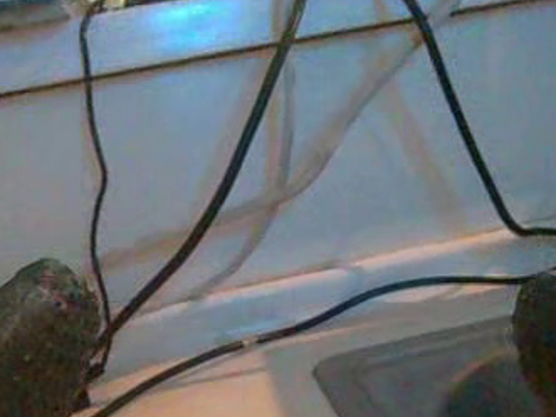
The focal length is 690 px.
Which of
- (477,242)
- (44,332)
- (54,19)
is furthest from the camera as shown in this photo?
(477,242)

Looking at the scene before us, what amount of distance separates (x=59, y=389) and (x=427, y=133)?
1.393 feet

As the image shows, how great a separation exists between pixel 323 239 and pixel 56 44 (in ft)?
0.728

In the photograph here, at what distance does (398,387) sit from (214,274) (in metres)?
0.154

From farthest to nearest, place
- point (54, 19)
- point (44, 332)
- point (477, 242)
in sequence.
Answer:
point (477, 242)
point (54, 19)
point (44, 332)

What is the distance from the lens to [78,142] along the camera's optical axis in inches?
16.94

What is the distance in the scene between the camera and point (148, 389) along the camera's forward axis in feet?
1.437

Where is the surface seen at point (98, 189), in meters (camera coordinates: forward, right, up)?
(0.436, -0.116, 0.012)

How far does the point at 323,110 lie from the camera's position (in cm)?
46.3

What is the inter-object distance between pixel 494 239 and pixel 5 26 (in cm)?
36.2

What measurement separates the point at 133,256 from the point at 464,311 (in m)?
0.233

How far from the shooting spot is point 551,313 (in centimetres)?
8.9

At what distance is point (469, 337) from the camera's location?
1.455 feet

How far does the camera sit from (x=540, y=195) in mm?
512

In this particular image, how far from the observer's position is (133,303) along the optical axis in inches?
15.66

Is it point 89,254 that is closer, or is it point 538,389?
point 538,389

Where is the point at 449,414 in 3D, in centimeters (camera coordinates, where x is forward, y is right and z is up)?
(37.8, 9.6, -11.6)

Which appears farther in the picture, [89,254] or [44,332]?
[89,254]

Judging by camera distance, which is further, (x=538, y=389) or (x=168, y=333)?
(x=168, y=333)

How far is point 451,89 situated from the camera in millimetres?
398

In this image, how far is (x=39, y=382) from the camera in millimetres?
80

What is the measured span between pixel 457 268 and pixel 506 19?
17.8 centimetres

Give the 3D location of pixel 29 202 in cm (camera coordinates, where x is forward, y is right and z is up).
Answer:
(43.0, -16.0, 0.3)
